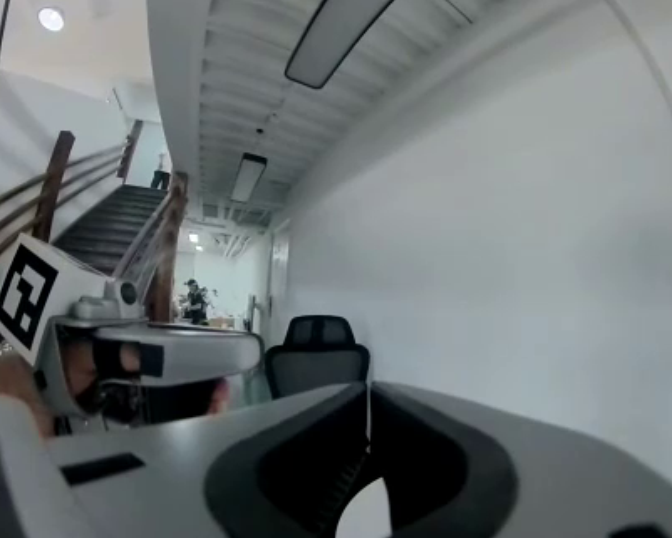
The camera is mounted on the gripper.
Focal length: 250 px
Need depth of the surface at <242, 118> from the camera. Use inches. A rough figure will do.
70in

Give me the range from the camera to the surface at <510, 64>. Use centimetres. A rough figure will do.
63cm

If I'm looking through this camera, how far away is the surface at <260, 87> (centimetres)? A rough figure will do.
144cm

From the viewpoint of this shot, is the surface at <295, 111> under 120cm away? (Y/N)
N

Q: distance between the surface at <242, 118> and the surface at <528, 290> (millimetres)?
2135mm

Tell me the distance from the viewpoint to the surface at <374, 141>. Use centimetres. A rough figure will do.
145cm

